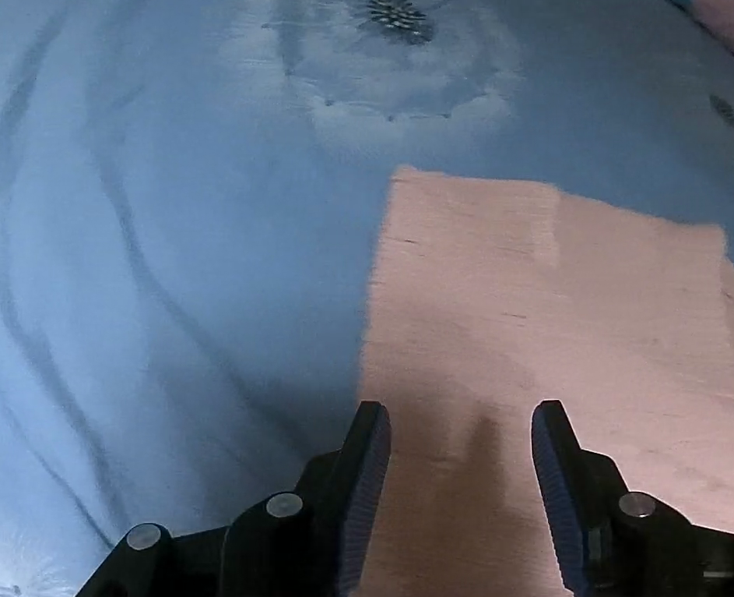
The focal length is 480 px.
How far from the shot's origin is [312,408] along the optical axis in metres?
0.157

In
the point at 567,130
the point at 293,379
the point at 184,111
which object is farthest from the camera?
the point at 567,130

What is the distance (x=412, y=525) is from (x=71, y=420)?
0.121 metres

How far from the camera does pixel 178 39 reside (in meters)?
0.195

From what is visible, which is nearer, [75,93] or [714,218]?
[75,93]

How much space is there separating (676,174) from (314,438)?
286mm

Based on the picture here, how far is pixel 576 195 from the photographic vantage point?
22.2 centimetres

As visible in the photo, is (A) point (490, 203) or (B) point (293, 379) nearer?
(B) point (293, 379)

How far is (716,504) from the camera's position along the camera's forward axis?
17.8 centimetres

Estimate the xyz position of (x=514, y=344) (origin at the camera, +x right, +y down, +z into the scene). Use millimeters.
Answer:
(59, 19, 185)

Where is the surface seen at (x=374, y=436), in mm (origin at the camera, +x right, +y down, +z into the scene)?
(1, 31, 105)

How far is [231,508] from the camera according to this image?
5.45 inches

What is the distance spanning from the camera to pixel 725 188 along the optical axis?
0.940 ft

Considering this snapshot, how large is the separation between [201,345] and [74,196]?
0.263 ft

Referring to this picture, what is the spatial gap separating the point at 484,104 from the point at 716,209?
19.6 cm

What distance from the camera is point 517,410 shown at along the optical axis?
17.5 centimetres

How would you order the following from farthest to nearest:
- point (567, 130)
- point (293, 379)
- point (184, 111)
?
point (567, 130), point (184, 111), point (293, 379)

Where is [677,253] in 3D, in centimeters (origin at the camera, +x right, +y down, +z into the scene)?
(16.8, -2.5, 22.0)

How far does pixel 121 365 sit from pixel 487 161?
7.13 inches

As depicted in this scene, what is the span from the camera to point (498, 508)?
0.159 metres

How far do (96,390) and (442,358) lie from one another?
0.412 feet

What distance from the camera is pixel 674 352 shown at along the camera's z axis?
0.201 metres

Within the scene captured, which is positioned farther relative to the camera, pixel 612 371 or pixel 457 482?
pixel 612 371
